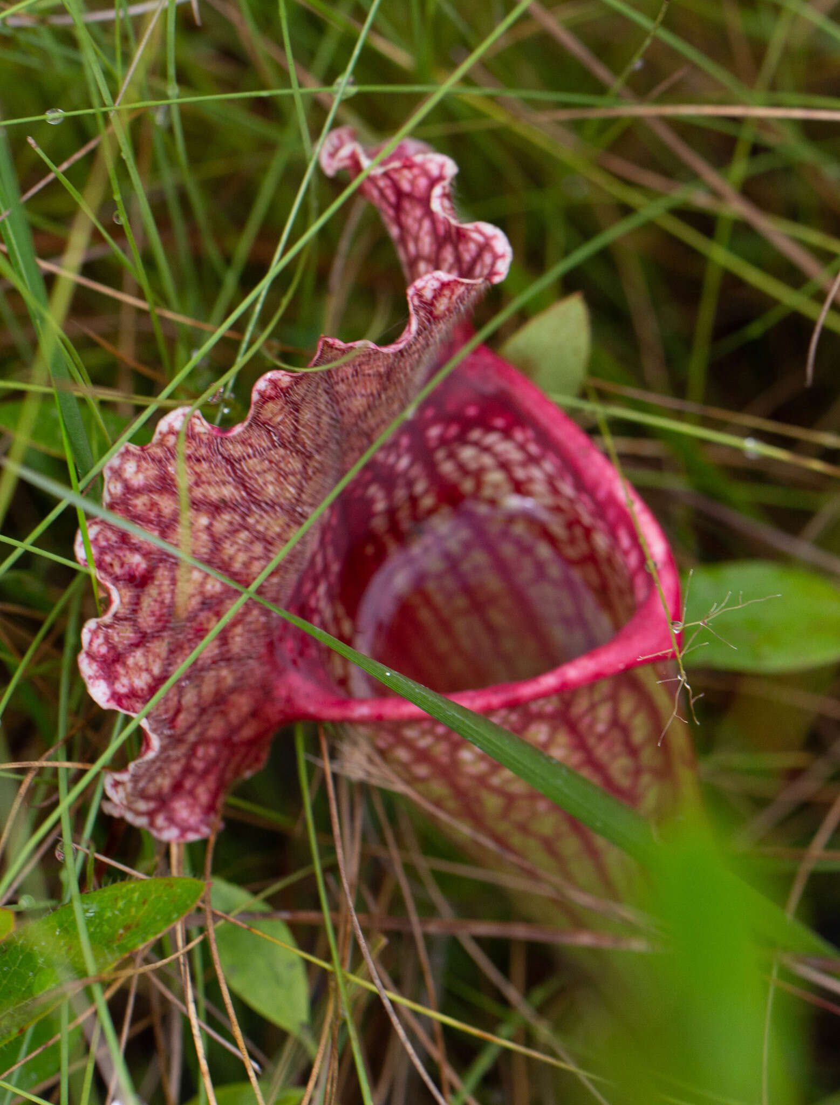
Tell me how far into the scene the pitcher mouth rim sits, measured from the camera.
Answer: 16.9 cm
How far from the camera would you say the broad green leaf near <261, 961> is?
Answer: 18.4 cm
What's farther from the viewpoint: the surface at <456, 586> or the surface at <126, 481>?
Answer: The surface at <456, 586>
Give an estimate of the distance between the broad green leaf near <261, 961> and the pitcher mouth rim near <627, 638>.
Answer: 6.5 cm
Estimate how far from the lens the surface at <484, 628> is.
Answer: 21.5 cm
